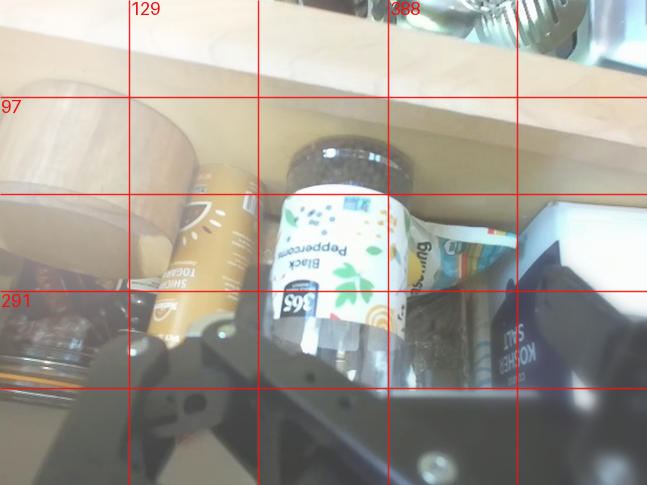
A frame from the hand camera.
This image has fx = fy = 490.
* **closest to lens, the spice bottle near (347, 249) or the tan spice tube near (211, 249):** The spice bottle.
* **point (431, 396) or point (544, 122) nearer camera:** Point (431, 396).
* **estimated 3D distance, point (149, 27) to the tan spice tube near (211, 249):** 110 millimetres.
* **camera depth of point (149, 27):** 202 millimetres.
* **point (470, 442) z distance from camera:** 84 millimetres.
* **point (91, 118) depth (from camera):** 219 millimetres.
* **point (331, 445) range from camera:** 79 millimetres.
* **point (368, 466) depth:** 72 millimetres.
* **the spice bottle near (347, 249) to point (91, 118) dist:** 128 millimetres.
